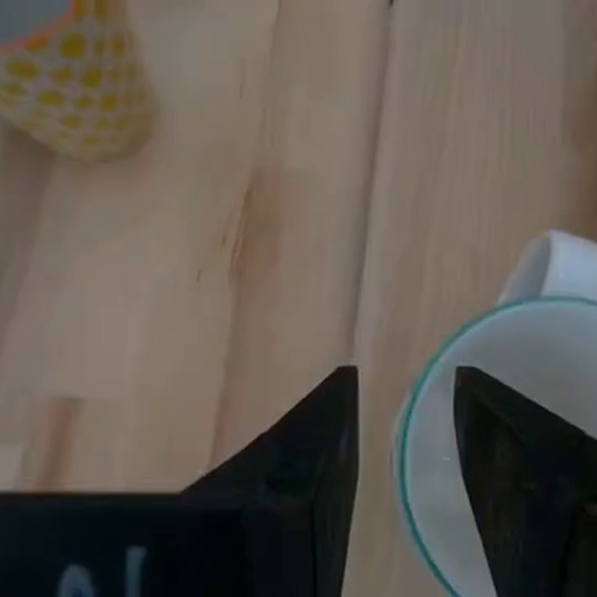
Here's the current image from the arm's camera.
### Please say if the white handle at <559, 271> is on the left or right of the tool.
The white handle at <559, 271>? right.

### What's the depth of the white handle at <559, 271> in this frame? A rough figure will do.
The camera is 0.16 m from the white handle at <559, 271>.

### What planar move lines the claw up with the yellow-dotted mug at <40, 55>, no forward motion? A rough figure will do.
0.14 m to the left and 0.08 m up to line up with the yellow-dotted mug at <40, 55>.

